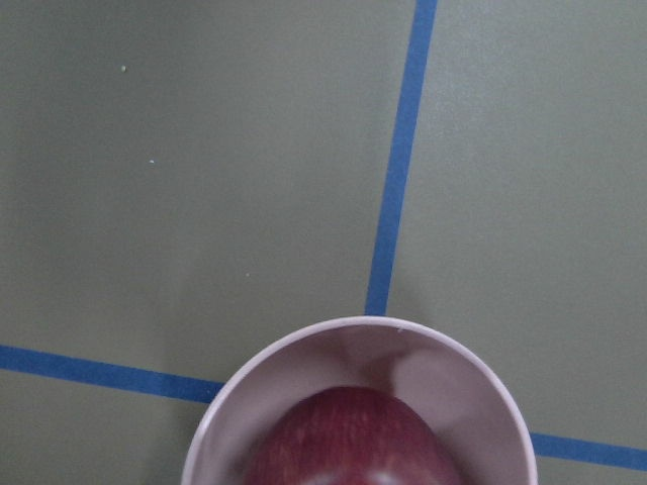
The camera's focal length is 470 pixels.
What distance is point (199, 293) from the camera at? A rough figure will do.

From the viewpoint of this photo, point (199, 293) is 21 centimetres away.

How far are point (131, 36) and point (37, 57) from each other? A rough figure will do.

The distance of point (131, 36) from point (37, 57) is about 4 centimetres.

From point (199, 293), how far is point (556, 122)? A rough figure will do.

Measured point to point, point (199, 293) and point (556, 122) are 19 centimetres apart.

Depth to point (37, 57), please. A rough figure will do.

From the viewpoint of this photo, point (37, 57) is 21 centimetres away.

Guess how far point (459, 233) is from the lens. A rough figure will do.

Point (459, 233) has a depth from the camera of 23 centimetres.

How far does point (131, 36) lie from the point of view of this shot? A rough figure will do.

Measured from the camera, point (131, 36) is 21 centimetres away.

